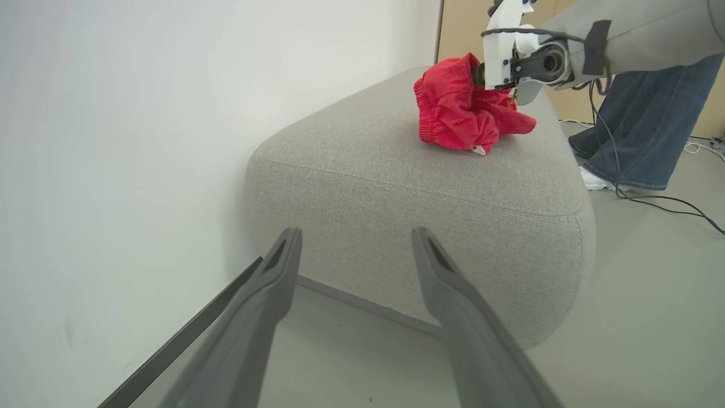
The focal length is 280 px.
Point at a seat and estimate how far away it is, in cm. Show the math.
Pixel: (396, 187)
Endpoints: (249, 161), (595, 233)
Apparent size = sqrt((595 - 249)^2 + (233 - 161)^2) = 353 px
True size ≈ 52.2 cm
Distance from the camera = focal length * true size / apparent size = 280 * 52.2 / 353 = 41.4 cm
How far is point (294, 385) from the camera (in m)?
0.464
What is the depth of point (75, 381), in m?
0.361
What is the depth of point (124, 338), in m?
0.418
